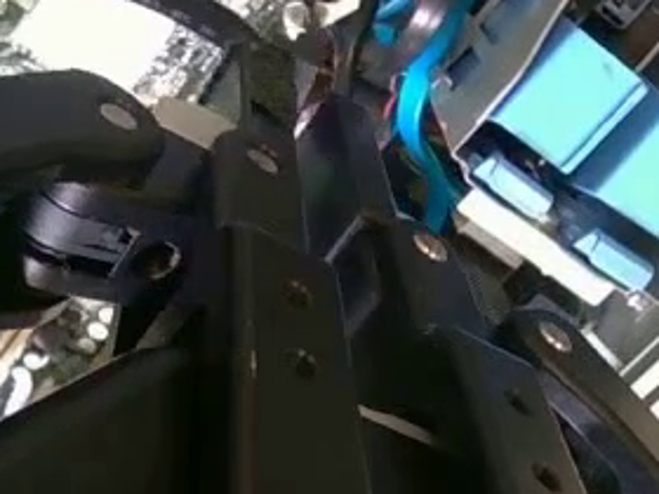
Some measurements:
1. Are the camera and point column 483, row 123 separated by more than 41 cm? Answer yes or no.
No.
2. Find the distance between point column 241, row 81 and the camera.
Roughly 13.6 cm.
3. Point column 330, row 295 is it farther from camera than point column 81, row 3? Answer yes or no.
No.
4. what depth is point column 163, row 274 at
Roughly 10.9 cm.
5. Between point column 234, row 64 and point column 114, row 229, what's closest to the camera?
Point column 114, row 229.
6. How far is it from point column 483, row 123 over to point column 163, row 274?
Roughly 12.2 cm.
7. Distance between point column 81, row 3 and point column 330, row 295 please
Roughly 24.9 cm.
